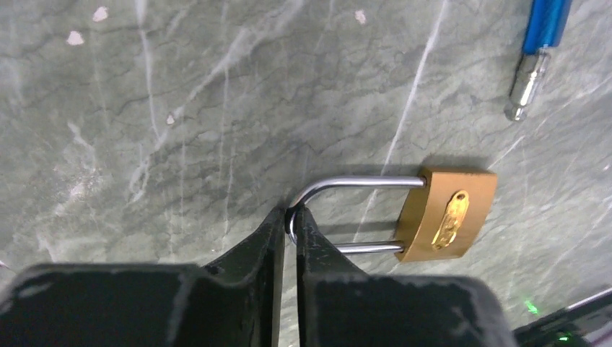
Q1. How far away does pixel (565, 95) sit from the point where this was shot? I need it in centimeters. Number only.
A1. 16.7

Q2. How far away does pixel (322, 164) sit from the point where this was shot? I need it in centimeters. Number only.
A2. 14.4

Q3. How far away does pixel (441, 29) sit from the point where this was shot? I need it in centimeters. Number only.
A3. 12.5

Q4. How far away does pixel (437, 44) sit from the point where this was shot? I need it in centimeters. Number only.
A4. 12.9

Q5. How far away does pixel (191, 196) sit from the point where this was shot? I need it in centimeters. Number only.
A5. 13.3

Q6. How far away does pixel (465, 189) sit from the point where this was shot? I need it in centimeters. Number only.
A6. 16.2

